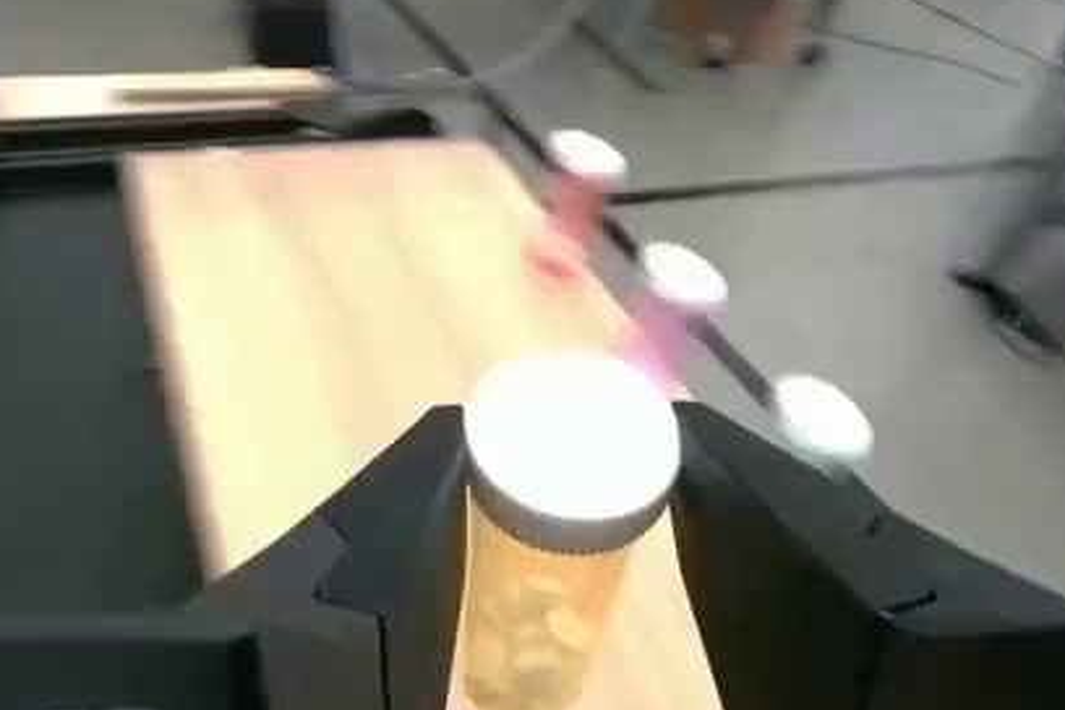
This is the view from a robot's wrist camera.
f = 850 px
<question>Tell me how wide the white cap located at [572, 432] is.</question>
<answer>A gripper closing on the white cap located at [572, 432] needs an opening of about 2.4 centimeters.</answer>
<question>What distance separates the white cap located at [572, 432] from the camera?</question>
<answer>From the lens, the white cap located at [572, 432] is about 9.6 centimeters away.</answer>
